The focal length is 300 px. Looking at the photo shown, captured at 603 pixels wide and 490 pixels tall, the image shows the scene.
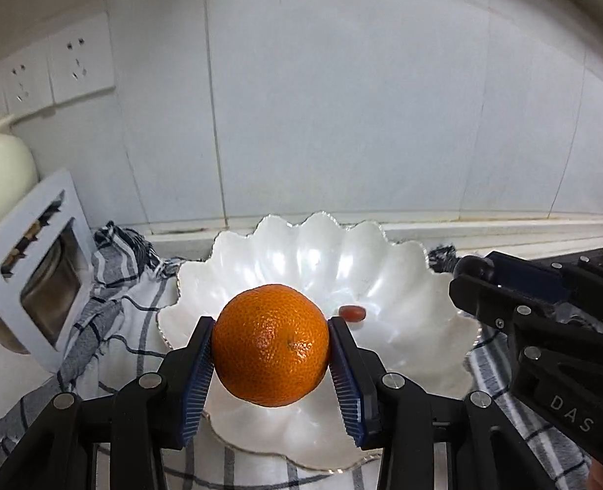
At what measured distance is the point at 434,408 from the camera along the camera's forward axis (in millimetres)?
71

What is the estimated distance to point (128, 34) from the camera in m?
0.22

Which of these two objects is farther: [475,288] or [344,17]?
[344,17]

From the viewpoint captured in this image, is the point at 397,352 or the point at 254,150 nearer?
the point at 397,352

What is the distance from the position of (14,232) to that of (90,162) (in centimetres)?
14.9

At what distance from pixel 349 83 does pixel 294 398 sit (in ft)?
1.00

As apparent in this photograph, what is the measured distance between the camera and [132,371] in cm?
25.1

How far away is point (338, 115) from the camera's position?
0.31 meters

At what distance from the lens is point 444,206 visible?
16.07 inches

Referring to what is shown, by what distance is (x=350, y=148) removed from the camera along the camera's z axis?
0.34 metres

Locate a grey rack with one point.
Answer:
(38, 266)

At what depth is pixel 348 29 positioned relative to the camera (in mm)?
255

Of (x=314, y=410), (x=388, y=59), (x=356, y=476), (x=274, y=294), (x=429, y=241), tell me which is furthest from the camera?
(x=429, y=241)

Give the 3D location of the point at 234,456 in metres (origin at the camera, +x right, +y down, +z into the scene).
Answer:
(-0.050, 0.174, 0.201)

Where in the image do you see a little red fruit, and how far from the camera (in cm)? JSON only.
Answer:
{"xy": [352, 313], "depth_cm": 31.1}

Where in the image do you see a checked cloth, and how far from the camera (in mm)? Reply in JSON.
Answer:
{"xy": [275, 488], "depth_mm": 181}

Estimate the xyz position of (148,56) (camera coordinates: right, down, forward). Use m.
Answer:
(-0.153, -0.198, 0.240)

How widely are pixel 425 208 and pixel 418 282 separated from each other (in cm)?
13.6

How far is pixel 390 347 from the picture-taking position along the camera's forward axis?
28.8 cm

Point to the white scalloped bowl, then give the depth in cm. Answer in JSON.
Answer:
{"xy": [398, 266], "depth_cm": 33.9}

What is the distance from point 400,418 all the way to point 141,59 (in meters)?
0.35
